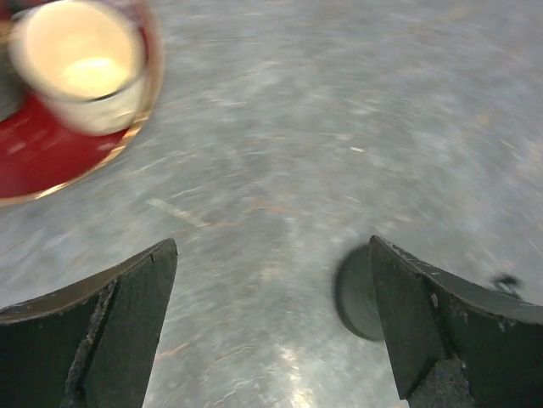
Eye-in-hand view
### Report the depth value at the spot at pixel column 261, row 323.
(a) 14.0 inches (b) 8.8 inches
a

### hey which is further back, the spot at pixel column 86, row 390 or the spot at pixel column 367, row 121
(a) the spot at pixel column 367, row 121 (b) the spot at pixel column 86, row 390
a

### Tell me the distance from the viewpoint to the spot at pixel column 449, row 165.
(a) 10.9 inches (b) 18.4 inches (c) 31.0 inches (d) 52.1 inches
b

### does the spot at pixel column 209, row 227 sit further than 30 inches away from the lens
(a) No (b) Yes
a

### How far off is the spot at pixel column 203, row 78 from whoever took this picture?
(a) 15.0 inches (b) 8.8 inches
a

